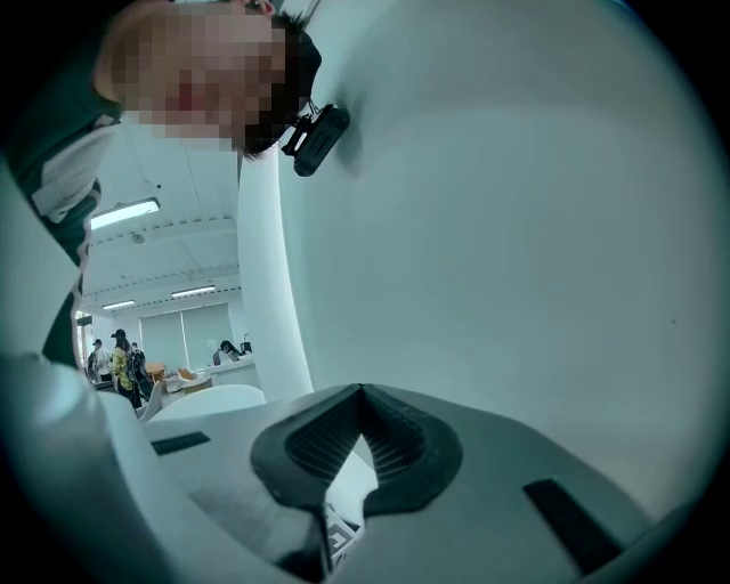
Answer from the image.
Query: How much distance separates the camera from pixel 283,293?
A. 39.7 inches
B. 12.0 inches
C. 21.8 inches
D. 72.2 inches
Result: C.
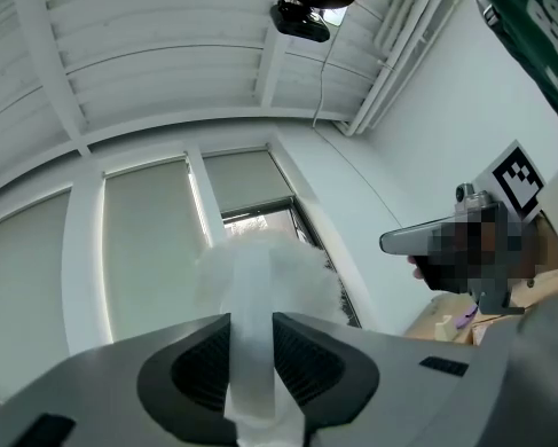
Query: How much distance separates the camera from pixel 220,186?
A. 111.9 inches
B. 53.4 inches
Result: B.
